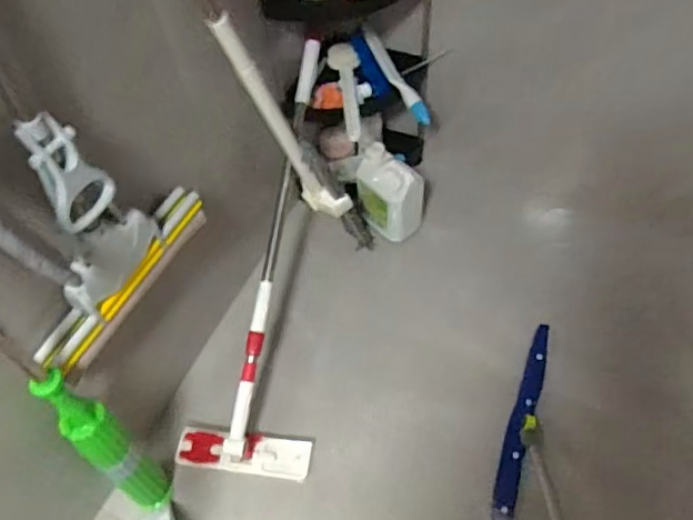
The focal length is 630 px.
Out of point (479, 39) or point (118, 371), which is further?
point (479, 39)

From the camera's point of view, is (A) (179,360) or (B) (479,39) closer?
(A) (179,360)

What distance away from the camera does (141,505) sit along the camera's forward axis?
4.239 ft

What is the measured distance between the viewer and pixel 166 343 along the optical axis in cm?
136.1

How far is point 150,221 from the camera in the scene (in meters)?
1.016

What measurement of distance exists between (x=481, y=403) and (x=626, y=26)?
930mm

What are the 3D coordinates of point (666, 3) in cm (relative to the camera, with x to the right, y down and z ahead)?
(70.3, -56.2, 137.3)

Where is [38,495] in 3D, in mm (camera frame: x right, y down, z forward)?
(-575, 438, 1168)

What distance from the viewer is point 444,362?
1457 mm

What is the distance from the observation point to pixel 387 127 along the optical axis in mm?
1760

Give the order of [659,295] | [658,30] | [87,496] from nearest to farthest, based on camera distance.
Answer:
1. [87,496]
2. [658,30]
3. [659,295]

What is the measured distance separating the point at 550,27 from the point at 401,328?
82.7cm

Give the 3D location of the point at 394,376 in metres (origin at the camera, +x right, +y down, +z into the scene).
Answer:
(0.113, 0.271, 1.459)

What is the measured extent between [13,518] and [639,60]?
1.617 m

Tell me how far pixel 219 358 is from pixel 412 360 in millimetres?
467

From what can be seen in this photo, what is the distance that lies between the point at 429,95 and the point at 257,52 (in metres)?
0.610

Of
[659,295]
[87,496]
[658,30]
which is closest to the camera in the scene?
[87,496]

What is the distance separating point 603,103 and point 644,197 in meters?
0.250

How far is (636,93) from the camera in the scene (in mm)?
1480

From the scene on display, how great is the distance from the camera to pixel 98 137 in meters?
0.951

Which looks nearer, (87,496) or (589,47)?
(87,496)

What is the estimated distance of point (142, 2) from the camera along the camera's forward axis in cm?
93.8

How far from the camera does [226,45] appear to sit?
0.979m
